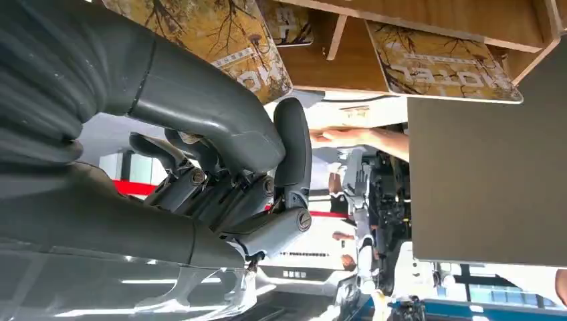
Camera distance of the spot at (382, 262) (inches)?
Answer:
Around 78.3 in.
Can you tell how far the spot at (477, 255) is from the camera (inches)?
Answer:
Around 9.4 in.
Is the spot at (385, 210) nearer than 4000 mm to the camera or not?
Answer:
Yes.
